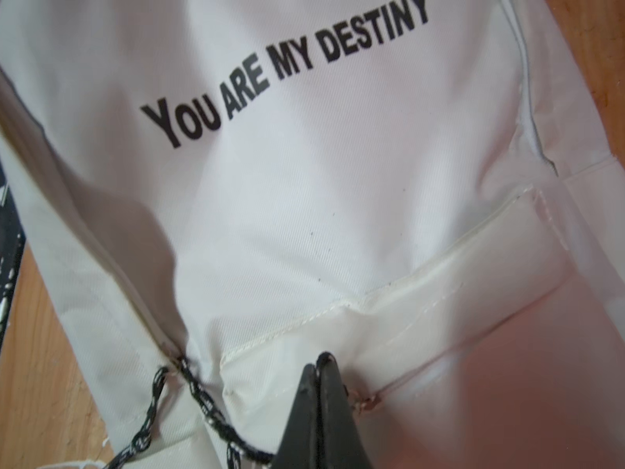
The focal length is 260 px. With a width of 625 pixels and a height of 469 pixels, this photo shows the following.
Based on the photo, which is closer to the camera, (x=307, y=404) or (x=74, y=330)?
(x=307, y=404)

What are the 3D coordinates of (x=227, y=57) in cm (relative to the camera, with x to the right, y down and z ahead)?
(-4.1, -8.0, 12.6)

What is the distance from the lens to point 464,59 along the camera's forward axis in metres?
0.125

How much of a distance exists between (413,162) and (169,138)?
121mm

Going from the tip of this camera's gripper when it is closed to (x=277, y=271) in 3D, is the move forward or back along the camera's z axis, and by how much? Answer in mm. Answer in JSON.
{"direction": "forward", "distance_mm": 33}

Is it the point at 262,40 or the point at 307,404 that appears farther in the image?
the point at 262,40

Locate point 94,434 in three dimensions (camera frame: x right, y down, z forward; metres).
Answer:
(-0.149, 0.128, 0.188)

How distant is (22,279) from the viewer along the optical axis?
0.202 metres

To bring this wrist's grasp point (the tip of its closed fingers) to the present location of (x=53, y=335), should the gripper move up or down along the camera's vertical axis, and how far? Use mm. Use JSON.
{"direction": "down", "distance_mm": 20}

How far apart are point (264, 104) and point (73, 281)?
0.135 m

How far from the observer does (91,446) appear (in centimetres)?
18.7

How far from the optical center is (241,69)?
0.124 metres

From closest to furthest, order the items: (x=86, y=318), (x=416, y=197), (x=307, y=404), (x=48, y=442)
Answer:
(x=307, y=404) → (x=416, y=197) → (x=86, y=318) → (x=48, y=442)

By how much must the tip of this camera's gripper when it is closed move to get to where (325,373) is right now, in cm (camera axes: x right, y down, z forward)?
(0.3, -0.7, -1.2)

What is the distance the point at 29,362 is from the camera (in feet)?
0.636

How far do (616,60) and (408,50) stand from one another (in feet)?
0.890

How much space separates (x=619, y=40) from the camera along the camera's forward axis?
23.4 centimetres

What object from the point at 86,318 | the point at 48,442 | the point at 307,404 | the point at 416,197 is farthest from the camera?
the point at 48,442

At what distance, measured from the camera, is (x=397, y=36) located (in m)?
0.121

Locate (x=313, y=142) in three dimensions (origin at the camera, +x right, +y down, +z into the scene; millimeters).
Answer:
(1, -38, 115)

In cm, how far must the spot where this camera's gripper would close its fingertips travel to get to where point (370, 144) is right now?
9.1

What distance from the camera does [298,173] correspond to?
118mm

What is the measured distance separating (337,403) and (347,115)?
0.103 m

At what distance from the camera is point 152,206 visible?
144 mm

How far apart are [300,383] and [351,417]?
0.061 feet

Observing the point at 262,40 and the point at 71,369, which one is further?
the point at 71,369

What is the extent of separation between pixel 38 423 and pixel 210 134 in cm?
22.3
